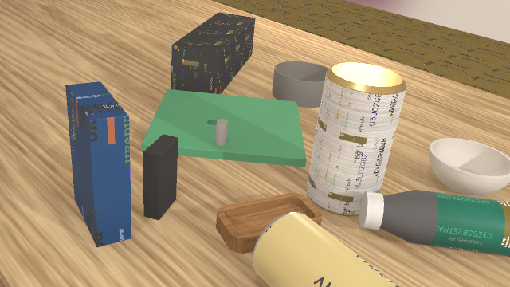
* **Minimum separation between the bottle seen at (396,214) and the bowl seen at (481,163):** 4 cm
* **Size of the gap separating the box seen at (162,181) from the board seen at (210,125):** 8 cm
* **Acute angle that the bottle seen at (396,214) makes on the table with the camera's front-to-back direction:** 88 degrees
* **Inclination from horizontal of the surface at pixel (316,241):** 6 degrees
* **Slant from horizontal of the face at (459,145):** 81 degrees
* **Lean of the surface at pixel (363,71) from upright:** 90 degrees
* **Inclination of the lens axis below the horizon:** 27 degrees
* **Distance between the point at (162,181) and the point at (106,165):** 6 cm
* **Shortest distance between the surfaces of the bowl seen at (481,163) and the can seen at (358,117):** 7 cm
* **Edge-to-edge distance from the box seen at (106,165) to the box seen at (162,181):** 2 cm
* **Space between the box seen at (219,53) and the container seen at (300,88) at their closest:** 6 cm
